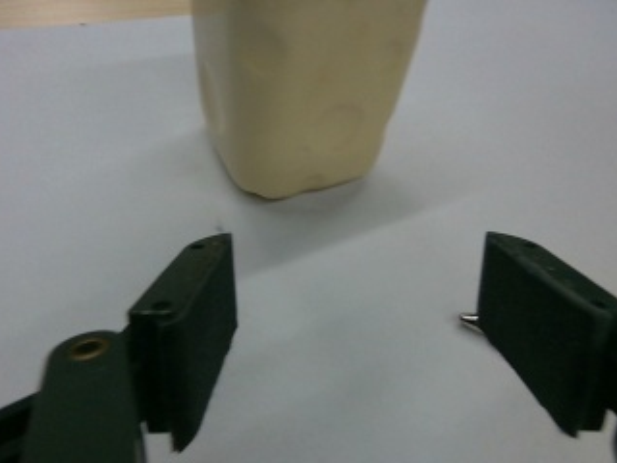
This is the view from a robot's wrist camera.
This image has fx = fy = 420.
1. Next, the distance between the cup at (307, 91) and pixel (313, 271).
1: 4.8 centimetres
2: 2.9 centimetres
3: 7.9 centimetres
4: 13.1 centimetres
3
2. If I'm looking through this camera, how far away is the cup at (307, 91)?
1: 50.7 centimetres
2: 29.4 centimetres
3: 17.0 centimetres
3
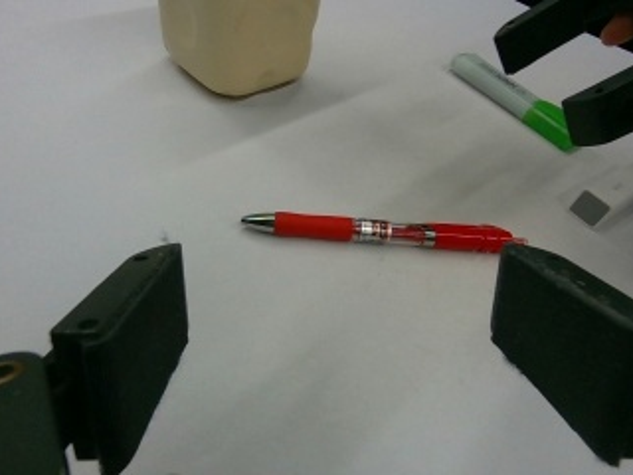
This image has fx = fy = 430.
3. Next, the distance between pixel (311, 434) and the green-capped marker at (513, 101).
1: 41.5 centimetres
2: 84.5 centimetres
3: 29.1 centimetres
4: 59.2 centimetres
3
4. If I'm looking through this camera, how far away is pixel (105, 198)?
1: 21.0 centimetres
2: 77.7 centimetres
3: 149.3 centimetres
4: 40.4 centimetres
1
